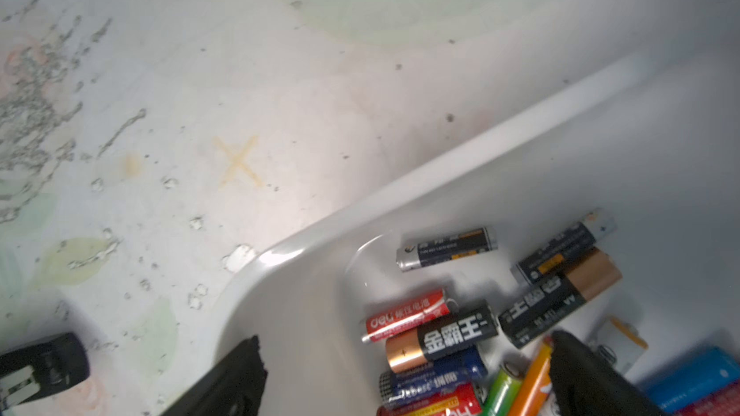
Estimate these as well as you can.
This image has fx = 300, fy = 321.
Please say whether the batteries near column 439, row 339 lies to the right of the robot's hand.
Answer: Yes
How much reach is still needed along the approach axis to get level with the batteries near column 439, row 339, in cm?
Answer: 2.3 centimeters
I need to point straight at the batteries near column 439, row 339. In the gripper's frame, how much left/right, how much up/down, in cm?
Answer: 1.8 centimeters to the right, 2.8 centimeters down
